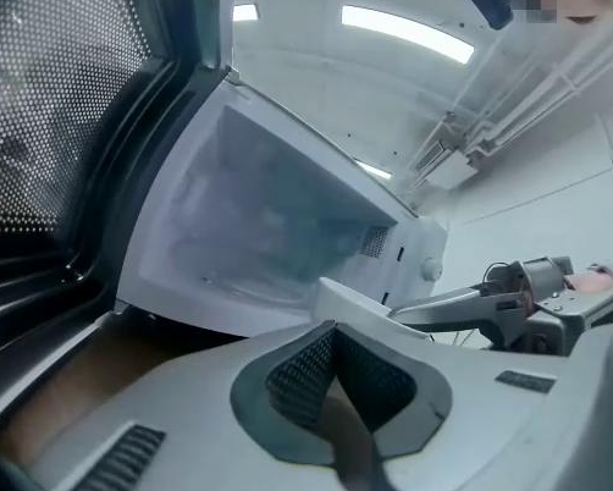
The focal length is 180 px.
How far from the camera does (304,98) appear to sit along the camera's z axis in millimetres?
2804

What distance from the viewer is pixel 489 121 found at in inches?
49.05

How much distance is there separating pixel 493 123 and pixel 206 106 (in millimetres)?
2786

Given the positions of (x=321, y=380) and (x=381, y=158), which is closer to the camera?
(x=321, y=380)

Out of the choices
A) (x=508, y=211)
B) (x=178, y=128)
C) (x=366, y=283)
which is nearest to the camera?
(x=178, y=128)

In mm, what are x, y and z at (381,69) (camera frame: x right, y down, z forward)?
(903, -2325, 1670)

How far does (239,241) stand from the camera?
16.86 inches

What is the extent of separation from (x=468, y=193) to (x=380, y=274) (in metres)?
3.261

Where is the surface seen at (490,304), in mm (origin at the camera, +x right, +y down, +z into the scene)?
(127, 46, 91)

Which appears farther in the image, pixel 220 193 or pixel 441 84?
pixel 441 84

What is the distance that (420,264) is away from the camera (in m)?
0.263

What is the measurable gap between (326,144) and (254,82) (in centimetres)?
411.2

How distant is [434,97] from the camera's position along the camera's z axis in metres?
1.642

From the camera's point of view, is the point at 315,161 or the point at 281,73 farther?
the point at 281,73

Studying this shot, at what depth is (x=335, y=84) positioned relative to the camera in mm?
2259

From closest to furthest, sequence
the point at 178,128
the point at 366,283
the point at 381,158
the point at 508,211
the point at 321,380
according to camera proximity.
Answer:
1. the point at 321,380
2. the point at 178,128
3. the point at 366,283
4. the point at 508,211
5. the point at 381,158

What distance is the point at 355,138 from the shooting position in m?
3.305

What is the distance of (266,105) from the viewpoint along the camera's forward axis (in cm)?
15.8

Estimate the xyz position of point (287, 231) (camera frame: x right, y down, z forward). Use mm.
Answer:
(-48, -35, 467)

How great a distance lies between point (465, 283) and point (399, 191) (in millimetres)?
2919

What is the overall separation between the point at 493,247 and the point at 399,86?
245.5 cm

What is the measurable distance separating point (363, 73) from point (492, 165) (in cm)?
232.5

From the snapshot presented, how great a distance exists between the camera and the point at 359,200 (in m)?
0.245
